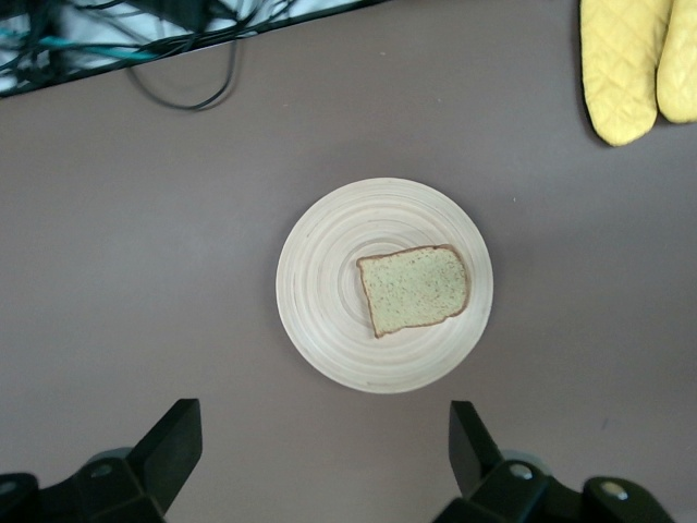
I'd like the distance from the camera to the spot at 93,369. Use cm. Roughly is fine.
63cm
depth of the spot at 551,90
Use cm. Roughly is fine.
60cm
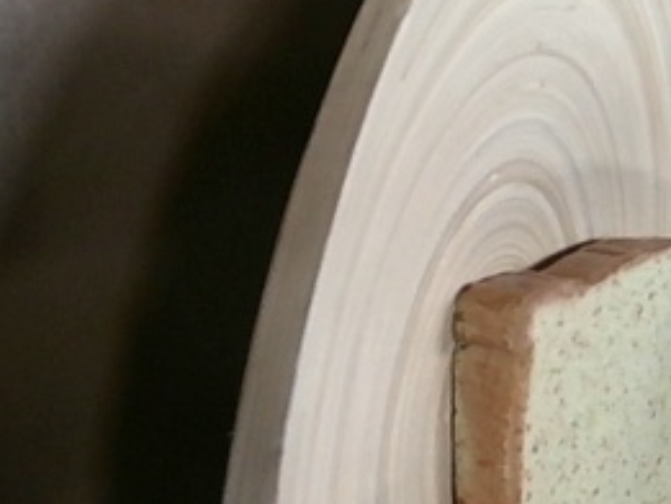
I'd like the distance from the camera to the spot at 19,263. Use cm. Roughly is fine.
14cm
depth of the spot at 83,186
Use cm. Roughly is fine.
14cm
